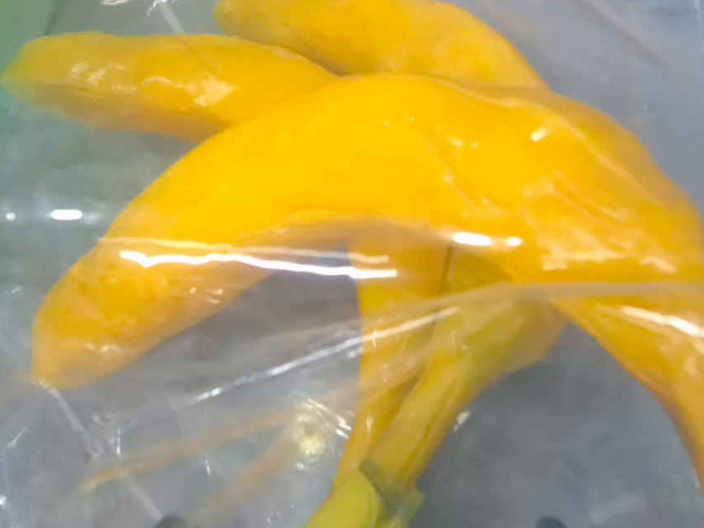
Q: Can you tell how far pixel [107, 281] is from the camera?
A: Pixel [107, 281] sits about 114 millimetres away.
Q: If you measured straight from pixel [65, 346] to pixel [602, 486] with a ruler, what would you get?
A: roughly 122 millimetres
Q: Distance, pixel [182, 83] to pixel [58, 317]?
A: Just about 54 millimetres.
